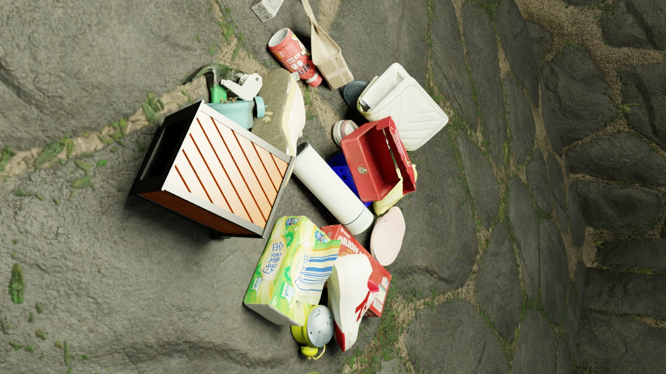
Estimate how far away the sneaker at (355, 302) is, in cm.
100.0
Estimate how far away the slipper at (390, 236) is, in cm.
123.0
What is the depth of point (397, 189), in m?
1.209
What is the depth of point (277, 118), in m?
0.911
